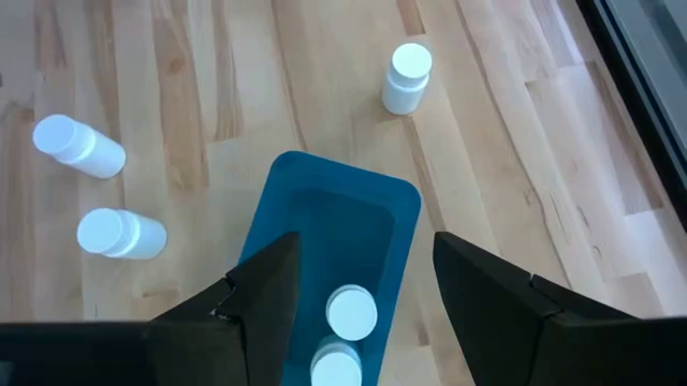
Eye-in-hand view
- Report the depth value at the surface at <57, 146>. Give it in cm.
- It's 29.4 cm away.
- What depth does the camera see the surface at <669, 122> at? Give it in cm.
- About 35.0 cm.
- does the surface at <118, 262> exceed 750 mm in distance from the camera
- no
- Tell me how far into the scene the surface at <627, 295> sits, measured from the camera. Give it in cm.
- Approximately 32.4 cm.
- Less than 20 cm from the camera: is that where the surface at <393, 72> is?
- no
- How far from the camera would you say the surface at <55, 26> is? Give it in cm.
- I'd say 40.3 cm.
